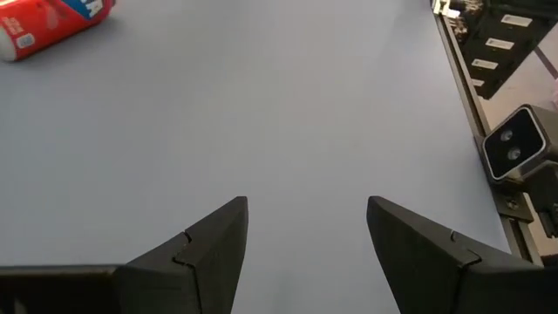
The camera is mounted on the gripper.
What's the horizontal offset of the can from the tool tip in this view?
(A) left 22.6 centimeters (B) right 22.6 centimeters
A
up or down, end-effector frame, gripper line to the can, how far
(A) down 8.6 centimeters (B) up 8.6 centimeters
B
